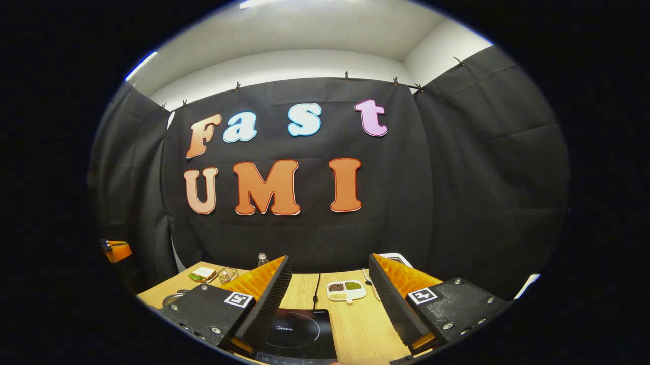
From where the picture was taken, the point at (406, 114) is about 91 cm away.
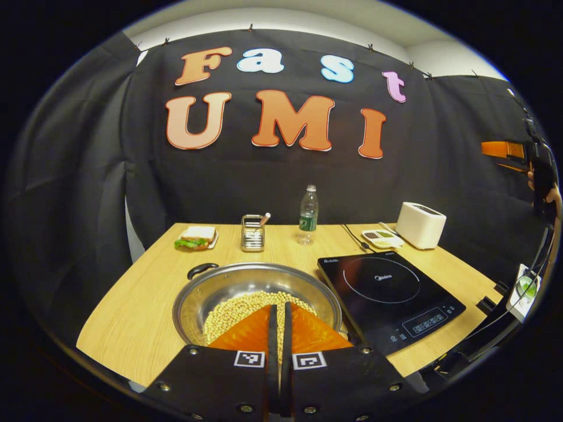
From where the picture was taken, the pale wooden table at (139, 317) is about 24 cm away.
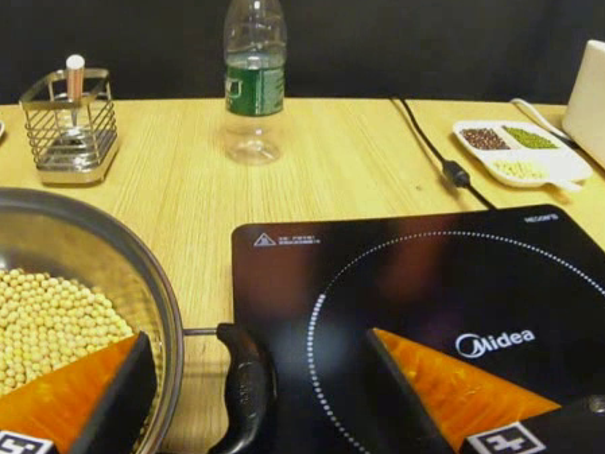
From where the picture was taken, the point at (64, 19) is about 51 cm away.
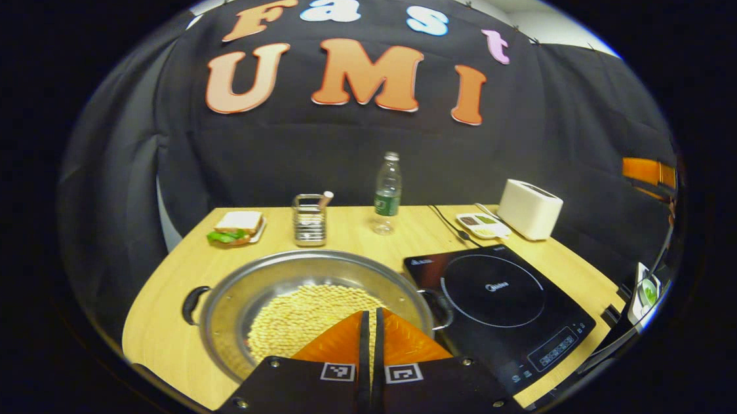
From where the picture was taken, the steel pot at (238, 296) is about 23 cm away.
